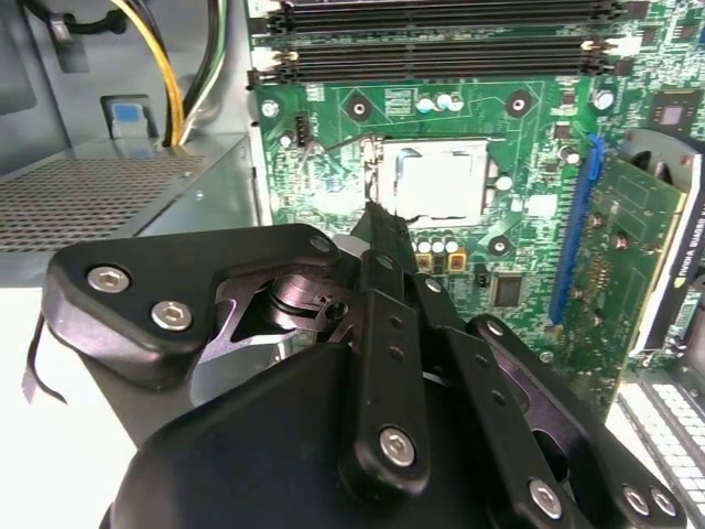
Is pixel x=215, y=27 in excess of 0.25 meters from the lens? Answer yes or no.

no

Less than 0.11 meters between the lens and the cpu at x=441, y=182? Answer yes or no.

no

whether pixel x=110, y=301 is farther from the viewer than pixel x=487, y=215
Answer yes or no.

no

What's the distance to pixel x=43, y=104 from the camera position? Answer in a sentence.

The distance from the camera to pixel x=43, y=104 comes out to 0.220 meters.

Say which is nearer to the lens: pixel x=668, y=61 or pixel x=357, y=317. Answer in a sentence.

Of pixel x=668, y=61 and pixel x=357, y=317, the camera is closer to pixel x=357, y=317.

Please compute the straight-line distance between the cpu at x=441, y=182 and pixel x=43, y=104. Answer in a sentence.

The cpu at x=441, y=182 and pixel x=43, y=104 sit about 0.206 meters from each other.

